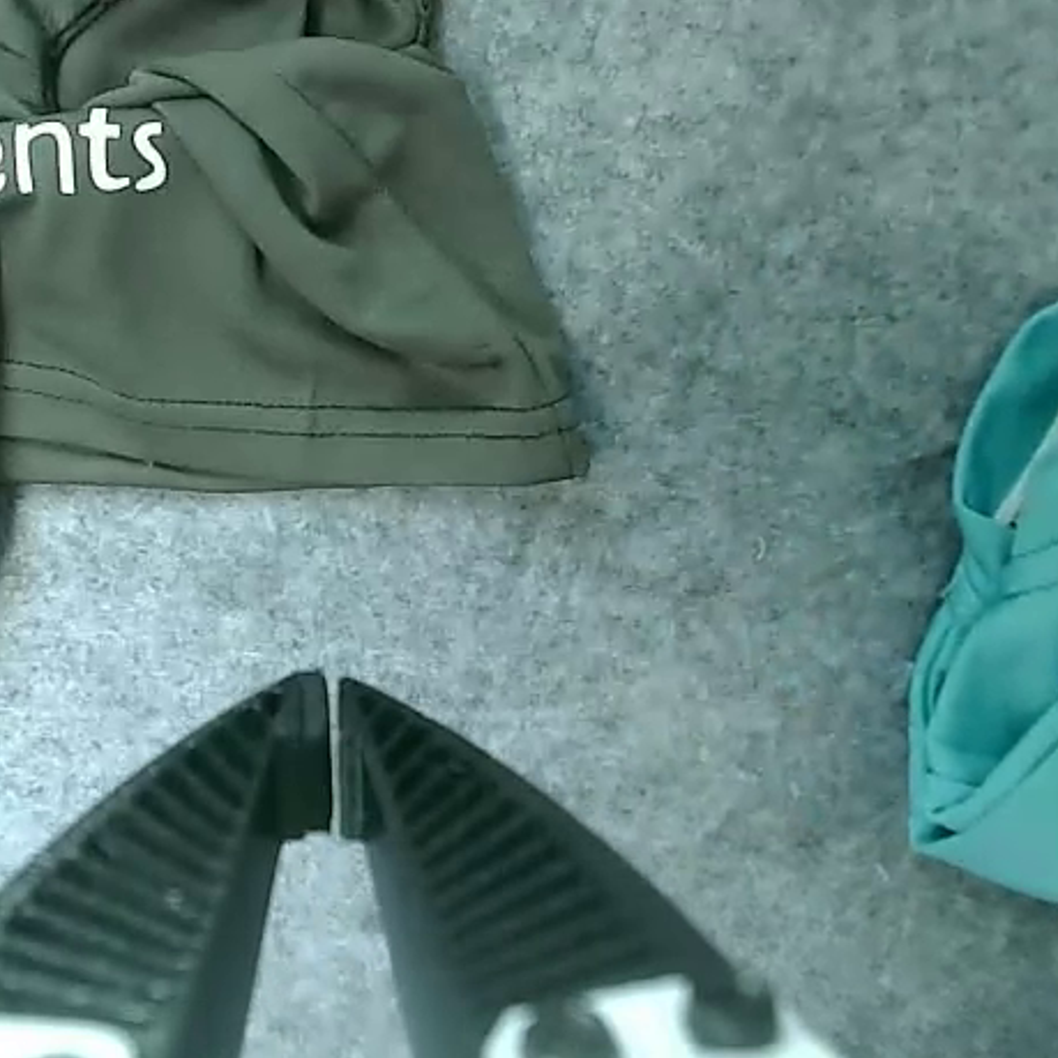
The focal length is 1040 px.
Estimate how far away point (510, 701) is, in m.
0.250
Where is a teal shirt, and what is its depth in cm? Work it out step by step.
Position in the image: (1019, 694)
Edge pixels: (1019, 330), (1019, 890)
Span in the image = 890 - 330 = 560 px
Actual span ≈ 12.5 cm
Distance from the camera = focal length × actual span / span in the image = 1040 × 12.5 / 560 = 23.2 cm
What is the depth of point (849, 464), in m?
0.239
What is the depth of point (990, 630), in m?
0.230
